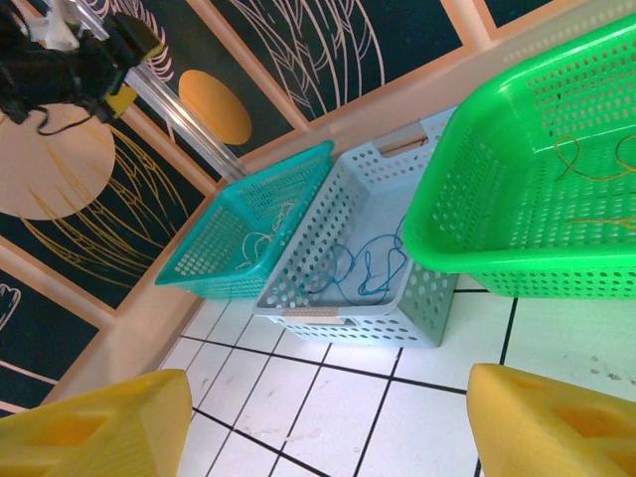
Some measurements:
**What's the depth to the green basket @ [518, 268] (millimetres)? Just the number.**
252

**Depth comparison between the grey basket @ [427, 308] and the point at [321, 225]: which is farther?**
point at [321, 225]

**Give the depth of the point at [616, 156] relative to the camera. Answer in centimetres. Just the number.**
36.1

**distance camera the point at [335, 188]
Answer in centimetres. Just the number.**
57.8

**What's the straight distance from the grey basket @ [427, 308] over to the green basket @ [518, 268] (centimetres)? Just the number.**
11.1

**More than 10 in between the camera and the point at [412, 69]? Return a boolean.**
True

